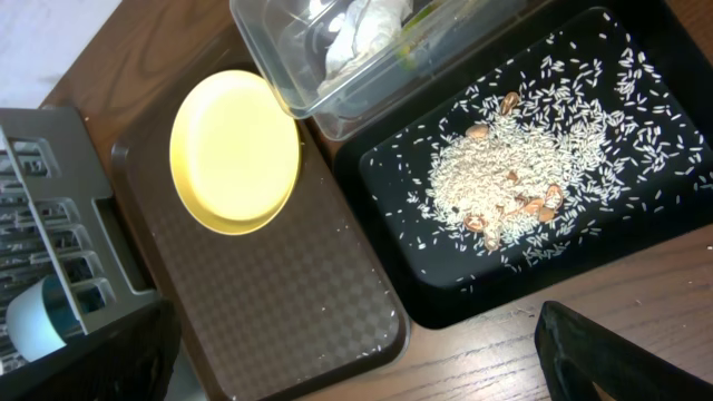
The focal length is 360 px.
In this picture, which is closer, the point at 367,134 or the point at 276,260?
the point at 367,134

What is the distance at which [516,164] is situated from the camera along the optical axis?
0.310 m

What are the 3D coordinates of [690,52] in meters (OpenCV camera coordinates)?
(0.241, -0.105, 0.257)

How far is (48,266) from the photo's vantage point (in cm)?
48.3

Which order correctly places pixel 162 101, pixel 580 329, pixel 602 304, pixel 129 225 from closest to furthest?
pixel 580 329
pixel 602 304
pixel 162 101
pixel 129 225

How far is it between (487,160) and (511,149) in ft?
0.072

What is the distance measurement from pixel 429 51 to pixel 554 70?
0.339ft

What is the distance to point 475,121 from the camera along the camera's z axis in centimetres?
32.2

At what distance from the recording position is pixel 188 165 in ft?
1.476

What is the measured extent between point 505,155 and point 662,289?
0.157m

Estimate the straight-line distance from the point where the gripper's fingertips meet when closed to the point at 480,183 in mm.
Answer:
259

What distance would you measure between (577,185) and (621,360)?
0.877ft

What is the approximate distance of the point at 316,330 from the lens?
0.402 meters

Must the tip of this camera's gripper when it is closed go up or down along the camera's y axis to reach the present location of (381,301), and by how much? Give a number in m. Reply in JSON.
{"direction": "down", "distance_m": 0.070}

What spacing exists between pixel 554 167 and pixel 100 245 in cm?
53.7

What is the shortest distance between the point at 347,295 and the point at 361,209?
0.094 metres

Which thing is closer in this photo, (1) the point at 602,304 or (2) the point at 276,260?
(1) the point at 602,304

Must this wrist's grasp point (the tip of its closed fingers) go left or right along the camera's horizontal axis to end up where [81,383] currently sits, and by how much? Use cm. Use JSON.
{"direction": "left", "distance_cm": 4.8}

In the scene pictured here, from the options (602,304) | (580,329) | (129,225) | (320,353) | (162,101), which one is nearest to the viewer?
(580,329)

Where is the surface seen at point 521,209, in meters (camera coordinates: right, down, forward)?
(0.145, 0.009, 0.310)

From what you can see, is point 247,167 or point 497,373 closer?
point 497,373

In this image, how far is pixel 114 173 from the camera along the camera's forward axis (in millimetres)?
510

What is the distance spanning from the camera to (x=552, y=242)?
30.3 cm

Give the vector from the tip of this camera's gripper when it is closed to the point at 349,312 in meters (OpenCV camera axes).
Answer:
(-0.004, 0.086, 0.290)

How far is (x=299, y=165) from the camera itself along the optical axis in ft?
1.269

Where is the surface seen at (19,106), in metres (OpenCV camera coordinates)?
(-0.527, -0.146, 0.567)

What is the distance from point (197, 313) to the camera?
47.0 cm
